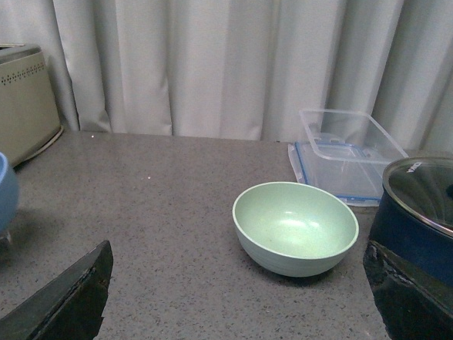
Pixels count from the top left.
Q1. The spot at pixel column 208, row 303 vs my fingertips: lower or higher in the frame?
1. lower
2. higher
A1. 1. lower

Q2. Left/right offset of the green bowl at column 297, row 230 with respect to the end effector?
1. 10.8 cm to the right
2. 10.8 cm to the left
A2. 1. 10.8 cm to the right

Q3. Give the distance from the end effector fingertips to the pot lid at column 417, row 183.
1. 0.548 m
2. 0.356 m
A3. 2. 0.356 m

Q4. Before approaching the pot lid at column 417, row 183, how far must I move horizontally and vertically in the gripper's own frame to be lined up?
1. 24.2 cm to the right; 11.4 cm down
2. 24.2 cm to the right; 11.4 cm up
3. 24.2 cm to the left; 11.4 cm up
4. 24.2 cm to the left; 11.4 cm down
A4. 1. 24.2 cm to the right; 11.4 cm down

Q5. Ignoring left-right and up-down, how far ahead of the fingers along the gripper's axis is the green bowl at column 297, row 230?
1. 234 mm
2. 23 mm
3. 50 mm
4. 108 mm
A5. 1. 234 mm

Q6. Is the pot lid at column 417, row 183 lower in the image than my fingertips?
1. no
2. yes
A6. 1. no

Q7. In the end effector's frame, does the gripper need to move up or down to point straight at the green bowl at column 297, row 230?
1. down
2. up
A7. 1. down

